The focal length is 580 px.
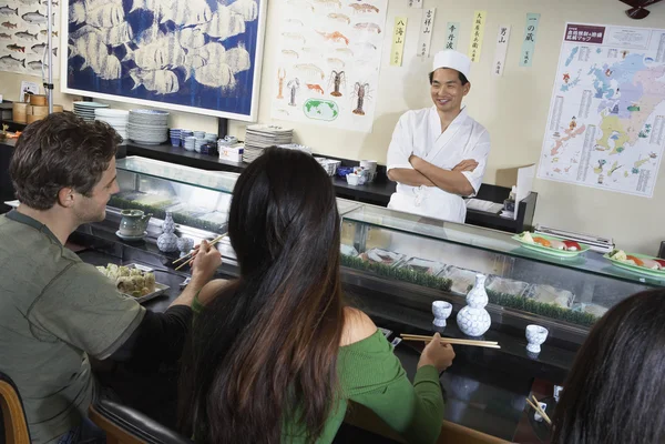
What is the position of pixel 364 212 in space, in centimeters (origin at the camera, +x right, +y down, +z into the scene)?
(12, -4, 218)

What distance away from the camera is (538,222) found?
3.88 meters

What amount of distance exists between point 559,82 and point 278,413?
10.6 feet

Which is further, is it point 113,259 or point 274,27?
point 274,27

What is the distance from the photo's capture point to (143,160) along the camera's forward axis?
9.13 ft

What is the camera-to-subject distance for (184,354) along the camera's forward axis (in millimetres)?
1312

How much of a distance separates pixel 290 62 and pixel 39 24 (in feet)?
8.67

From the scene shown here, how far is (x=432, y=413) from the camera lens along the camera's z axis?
4.43ft

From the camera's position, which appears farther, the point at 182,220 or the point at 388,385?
the point at 182,220

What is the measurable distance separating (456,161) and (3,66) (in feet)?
15.5

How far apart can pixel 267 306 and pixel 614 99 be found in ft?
10.5

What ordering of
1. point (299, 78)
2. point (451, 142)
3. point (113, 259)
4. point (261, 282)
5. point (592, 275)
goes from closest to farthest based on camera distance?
point (261, 282)
point (592, 275)
point (113, 259)
point (451, 142)
point (299, 78)

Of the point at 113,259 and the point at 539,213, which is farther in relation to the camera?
the point at 539,213

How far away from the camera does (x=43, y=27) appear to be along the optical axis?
535cm

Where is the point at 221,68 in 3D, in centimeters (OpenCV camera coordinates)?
(-90, -124, 465)

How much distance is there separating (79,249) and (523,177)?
249cm

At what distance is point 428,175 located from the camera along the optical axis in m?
3.21

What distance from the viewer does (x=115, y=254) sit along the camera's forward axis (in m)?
2.43

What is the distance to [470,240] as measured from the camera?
1.94 metres

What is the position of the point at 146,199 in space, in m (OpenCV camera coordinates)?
(-0.82, -0.10, 2.54)

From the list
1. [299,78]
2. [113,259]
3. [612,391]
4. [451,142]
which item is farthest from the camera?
[299,78]

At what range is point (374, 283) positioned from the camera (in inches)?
81.6

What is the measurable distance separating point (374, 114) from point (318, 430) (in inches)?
132
